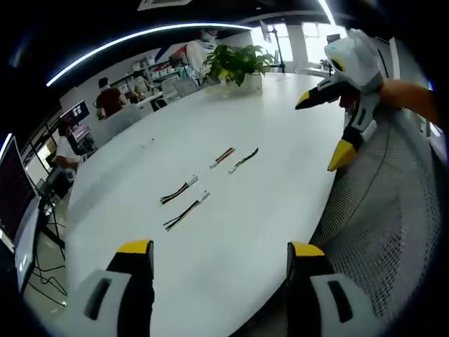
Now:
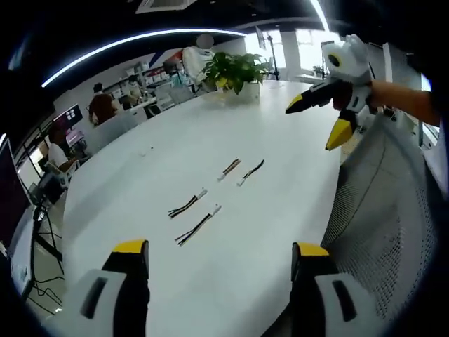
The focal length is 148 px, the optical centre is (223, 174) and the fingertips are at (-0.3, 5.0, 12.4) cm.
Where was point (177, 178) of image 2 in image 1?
[172, 167]
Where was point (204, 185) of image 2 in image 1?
[195, 172]
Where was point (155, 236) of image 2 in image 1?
[147, 223]
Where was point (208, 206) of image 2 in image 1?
[197, 193]
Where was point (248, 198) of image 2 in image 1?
[238, 185]
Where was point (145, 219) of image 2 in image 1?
[139, 206]
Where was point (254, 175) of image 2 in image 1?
[247, 164]
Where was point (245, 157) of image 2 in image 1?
[239, 146]
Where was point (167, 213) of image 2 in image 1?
[158, 199]
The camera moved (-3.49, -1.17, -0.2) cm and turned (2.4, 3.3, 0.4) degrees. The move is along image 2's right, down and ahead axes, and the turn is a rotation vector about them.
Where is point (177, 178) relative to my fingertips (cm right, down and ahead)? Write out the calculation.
In image 1: (172, 167)
Lens distortion: small
Corrected for the turn = (172, 167) rotated by (-2.4, -3.3, -0.4) degrees = (162, 174)
Parallax in x = 162 − 177 = -15 px
Pixels from centre = 162 − 223 = -61 px
Depth = (focal length × move right − pixels from centre × move ahead) / parallax = (148 × (-3.49) − (-61) × (-0.2)) / (-15) = (-516.52 − 12.2) / (-15) = -528.72 / (-15) = 35.2 cm
Right of the camera ≈ -11.2 cm
Down from the camera ≈ 1.1 cm
Offset = (right, down, depth) − fingertips = (-11.2, 1.1, 35.2) − (-0.3, 5.0, 12.4) = (-10.9, -3.9, 22.8) cm
If I closed now, would that point be between the fingertips? no
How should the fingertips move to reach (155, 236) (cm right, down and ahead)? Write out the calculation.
In image 1: (147, 223)
Lens distortion: too large to triangulate
Estimated depth ≈ 23.5 cm
Right of the camera ≈ -12.5 cm
Down from the camera ≈ 11.3 cm
Offset = (right, down, depth) − fingertips = (-12.5, 11.3, 23.5) − (-0.3, 5.0, 12.4) = (-12.2, 6.3, 11.1) cm
If I closed now, would that point be between the fingertips? no
